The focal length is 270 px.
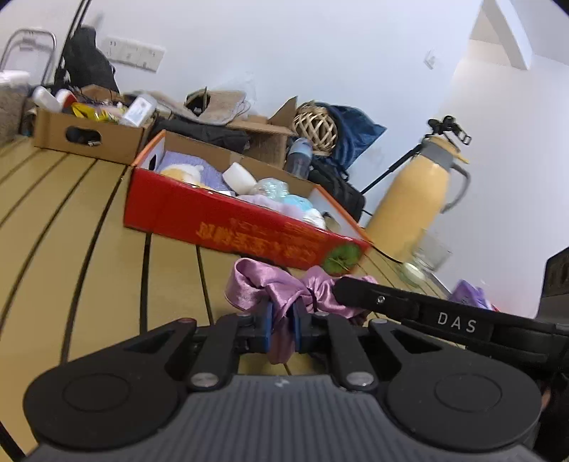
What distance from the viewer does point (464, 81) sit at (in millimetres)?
1216

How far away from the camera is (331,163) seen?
39.50 inches

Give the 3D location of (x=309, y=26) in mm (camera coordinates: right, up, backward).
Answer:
(106, 869, -832)

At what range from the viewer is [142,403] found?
0.150 ft

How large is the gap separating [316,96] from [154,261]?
3.443 ft

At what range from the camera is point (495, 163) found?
1.484 metres

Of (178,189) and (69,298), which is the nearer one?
(69,298)

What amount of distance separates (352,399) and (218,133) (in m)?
0.555

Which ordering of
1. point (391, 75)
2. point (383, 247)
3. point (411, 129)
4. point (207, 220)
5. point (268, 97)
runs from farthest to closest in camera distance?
point (411, 129)
point (391, 75)
point (268, 97)
point (383, 247)
point (207, 220)

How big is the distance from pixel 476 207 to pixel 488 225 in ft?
0.634

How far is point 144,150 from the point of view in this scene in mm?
278

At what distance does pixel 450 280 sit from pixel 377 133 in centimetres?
154.4

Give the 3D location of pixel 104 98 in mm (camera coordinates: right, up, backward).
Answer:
(-471, 366, -510)

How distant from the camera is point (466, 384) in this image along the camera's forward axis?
0.159ft

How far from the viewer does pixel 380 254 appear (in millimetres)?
593

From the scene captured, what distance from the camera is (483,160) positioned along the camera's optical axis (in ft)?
5.280

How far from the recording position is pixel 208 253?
30.0cm

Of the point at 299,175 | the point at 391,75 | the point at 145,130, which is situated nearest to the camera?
the point at 145,130

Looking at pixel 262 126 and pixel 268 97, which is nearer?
pixel 262 126

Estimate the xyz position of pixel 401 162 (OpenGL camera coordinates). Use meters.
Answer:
(0.535, 0.340, -1.088)

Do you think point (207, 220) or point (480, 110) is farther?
point (480, 110)

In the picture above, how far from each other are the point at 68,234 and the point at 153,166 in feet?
0.575

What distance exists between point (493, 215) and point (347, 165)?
1.402m
